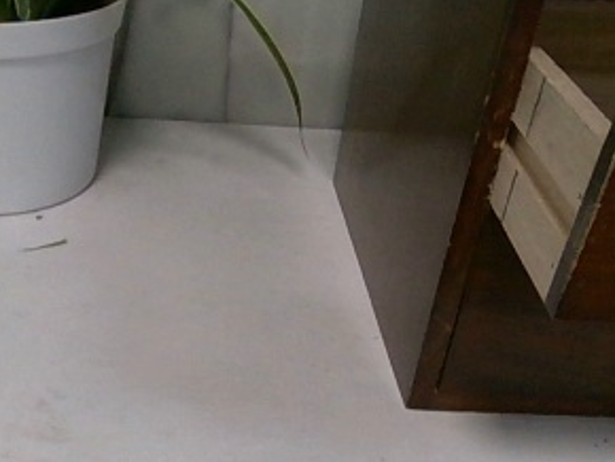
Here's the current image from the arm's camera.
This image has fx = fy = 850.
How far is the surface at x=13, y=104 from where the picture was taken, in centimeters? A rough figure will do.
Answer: Around 49 centimeters
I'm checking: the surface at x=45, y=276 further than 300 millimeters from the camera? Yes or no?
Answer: Yes
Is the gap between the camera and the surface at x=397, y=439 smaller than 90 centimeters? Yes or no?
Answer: Yes
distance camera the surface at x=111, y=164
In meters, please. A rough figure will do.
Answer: Around 0.61 meters
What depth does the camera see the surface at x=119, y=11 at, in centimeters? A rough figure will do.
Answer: Around 53 centimeters
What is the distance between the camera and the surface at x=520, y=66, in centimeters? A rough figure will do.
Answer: Around 33 centimeters
